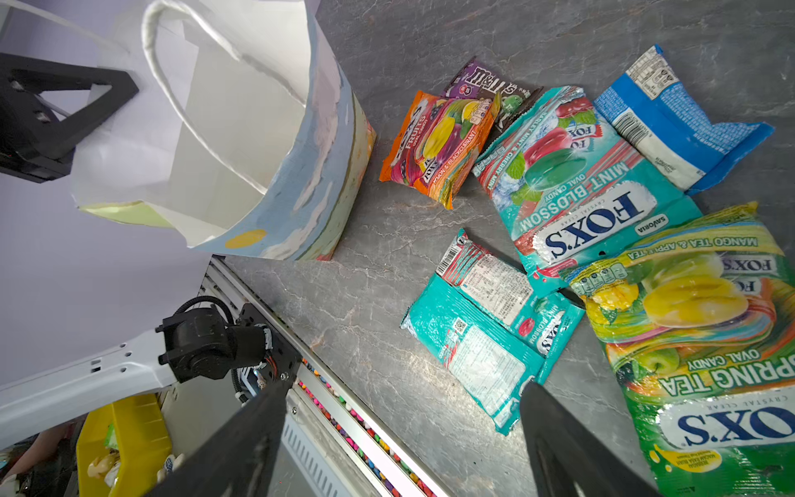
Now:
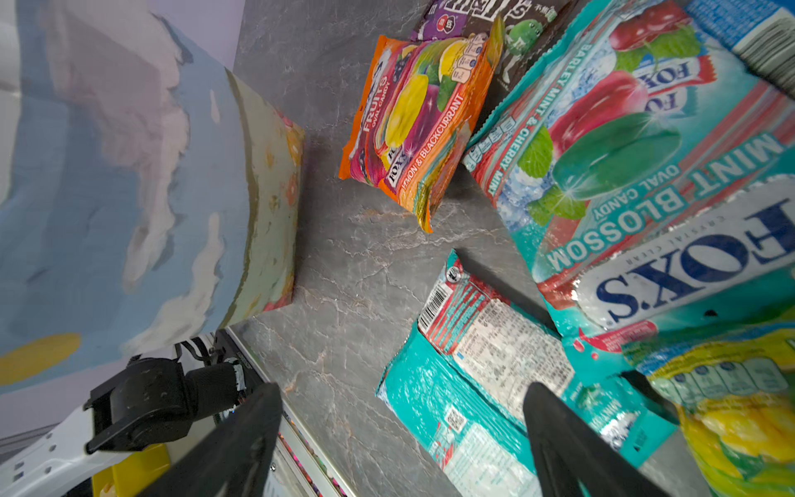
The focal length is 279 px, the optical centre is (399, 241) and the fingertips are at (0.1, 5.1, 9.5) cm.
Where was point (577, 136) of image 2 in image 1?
[537, 158]
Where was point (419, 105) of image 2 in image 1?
[448, 134]
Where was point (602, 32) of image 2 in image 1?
[552, 107]
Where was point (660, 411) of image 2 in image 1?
[576, 304]
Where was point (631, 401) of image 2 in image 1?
[563, 303]
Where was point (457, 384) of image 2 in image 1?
[462, 303]
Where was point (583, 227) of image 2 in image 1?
[539, 205]
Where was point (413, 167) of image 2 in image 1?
[442, 170]
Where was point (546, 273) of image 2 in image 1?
[519, 234]
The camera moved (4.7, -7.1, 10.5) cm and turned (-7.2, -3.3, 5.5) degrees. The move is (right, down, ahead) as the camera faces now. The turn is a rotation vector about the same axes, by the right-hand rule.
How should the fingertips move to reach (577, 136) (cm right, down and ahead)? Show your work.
In image 1: (537, 158)
Lens distortion: small
With the camera's turn undone = (537, 158) rotated by (7.2, 3.3, -5.5) degrees = (554, 100)
Parallax in y = 100 − 136 = -36 px
Pixels from centre = 100 − 241 = -141 px
Depth = (focal length × move down − pixels from centre × move ahead) / parallax = (279 × (-7.1) − (-141) × 10.5) / (-36) = (-1980.9 − (-1480.5)) / (-36) = -500.4 / (-36) = 13.9 cm
Right of the camera ≈ 8.9 cm
Down from the camera ≈ -4.9 cm
From the fingertips = (right, down, depth) − fingertips = (8.9, -4.9, 13.9) − (0.1, 5.1, 9.5) = (8.8, -10.0, 4.4) cm
Would the fingertips close on that exact spot? no
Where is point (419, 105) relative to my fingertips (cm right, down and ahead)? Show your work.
In image 1: (448, 134)
Lens distortion: small
With the camera's turn undone = (448, 134) rotated by (7.2, 3.3, -5.5) degrees = (455, 85)
Parallax in x = 455 − 419 = 36 px
Pixels from centre = 455 − 399 = 56 px
Depth = (focal length × move right − pixels from centre × move ahead) / parallax = (279 × 4.7 − 56 × 10.5) / 36 = (1311.3 − 588) / 36 = 723.3 / 36 = 20.1 cm
Right of the camera ≈ 1.5 cm
Down from the camera ≈ -9.1 cm
From the fingertips = (right, down, depth) − fingertips = (1.5, -9.1, 20.1) − (0.1, 5.1, 9.5) = (1.4, -14.2, 10.6) cm
Would the fingertips close on that exact spot? no
